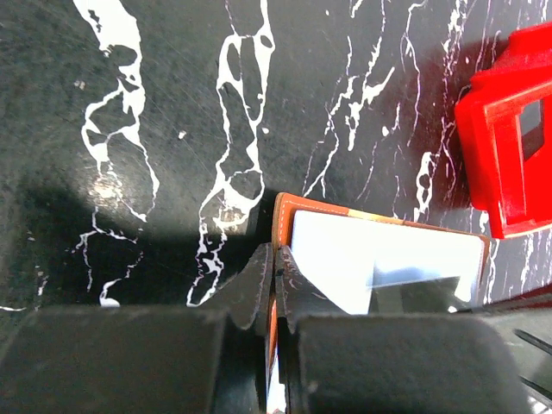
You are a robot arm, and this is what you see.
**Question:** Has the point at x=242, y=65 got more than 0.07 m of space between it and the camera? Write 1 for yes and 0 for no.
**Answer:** 1

